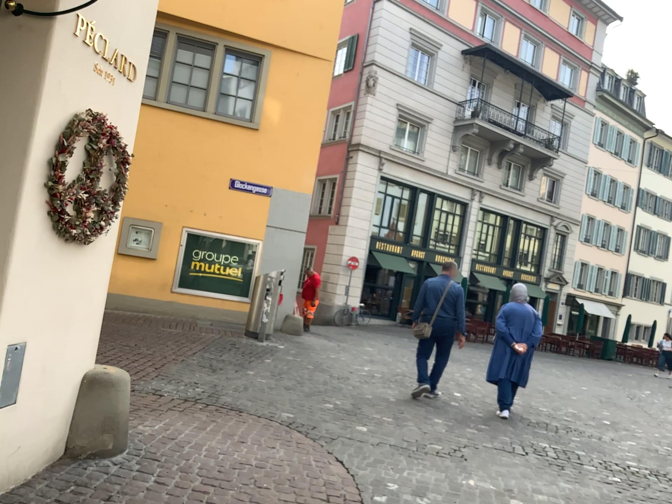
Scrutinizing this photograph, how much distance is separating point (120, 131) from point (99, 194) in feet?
1.27

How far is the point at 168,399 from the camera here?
486 cm

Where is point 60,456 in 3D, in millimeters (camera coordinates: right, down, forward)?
(-1490, 1127, 3107)

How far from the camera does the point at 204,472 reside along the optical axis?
3.35m

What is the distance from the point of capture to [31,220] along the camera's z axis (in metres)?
2.51

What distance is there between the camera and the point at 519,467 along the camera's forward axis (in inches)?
166

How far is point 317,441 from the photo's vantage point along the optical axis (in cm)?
441

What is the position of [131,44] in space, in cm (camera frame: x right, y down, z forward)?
(-110, -114, 310)

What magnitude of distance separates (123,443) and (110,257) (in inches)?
44.6

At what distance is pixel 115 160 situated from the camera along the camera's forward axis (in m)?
3.07

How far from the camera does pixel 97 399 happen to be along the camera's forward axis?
325 cm

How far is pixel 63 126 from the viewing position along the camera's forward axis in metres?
2.64

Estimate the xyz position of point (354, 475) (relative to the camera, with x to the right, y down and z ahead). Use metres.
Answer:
(0.16, 1.50, 3.80)

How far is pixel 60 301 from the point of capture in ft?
9.31

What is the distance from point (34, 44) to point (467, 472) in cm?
372
